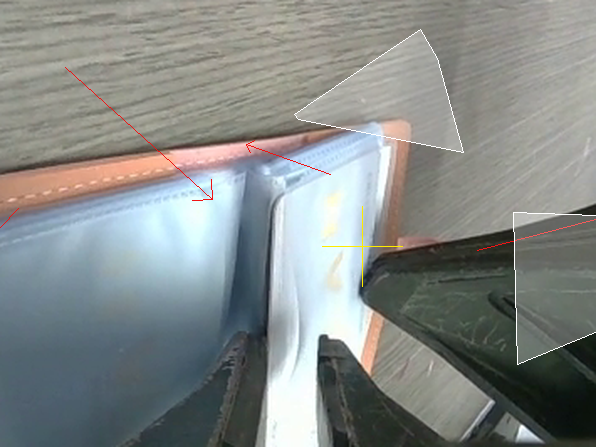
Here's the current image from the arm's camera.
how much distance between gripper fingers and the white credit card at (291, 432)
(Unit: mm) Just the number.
43
